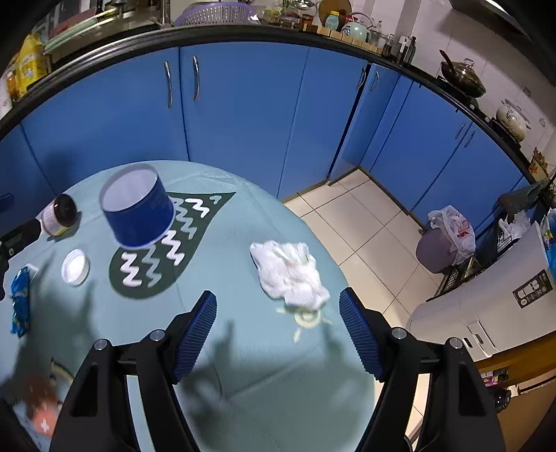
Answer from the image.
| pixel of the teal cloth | (243, 365) |
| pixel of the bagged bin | (445, 240) |
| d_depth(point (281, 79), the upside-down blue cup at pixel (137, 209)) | 0.33m |
